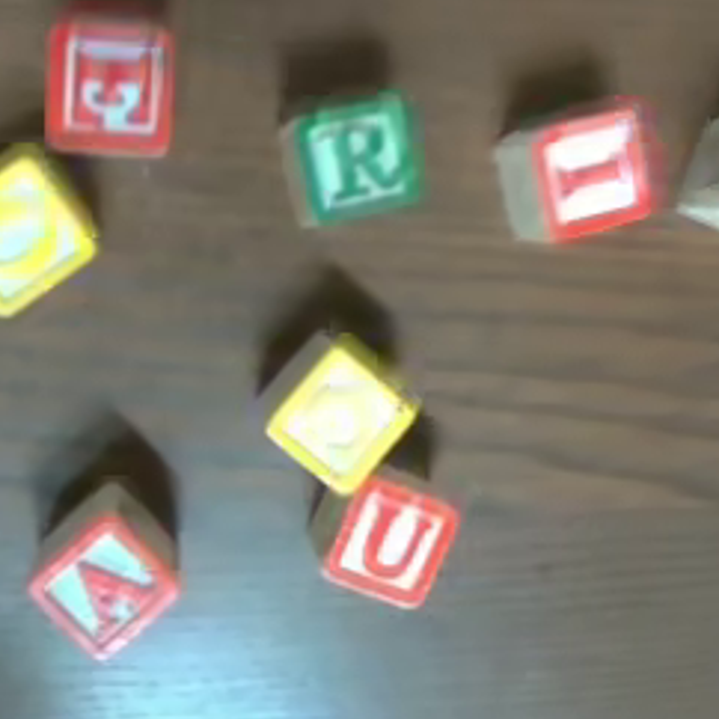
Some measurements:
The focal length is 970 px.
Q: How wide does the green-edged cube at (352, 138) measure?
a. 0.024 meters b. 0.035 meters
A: b.
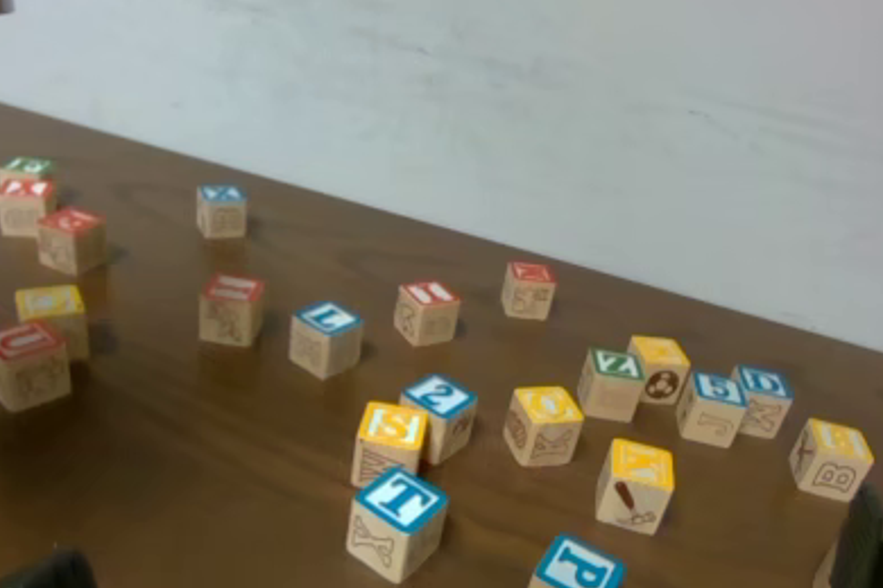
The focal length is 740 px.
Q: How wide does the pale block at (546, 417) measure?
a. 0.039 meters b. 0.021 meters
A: a.
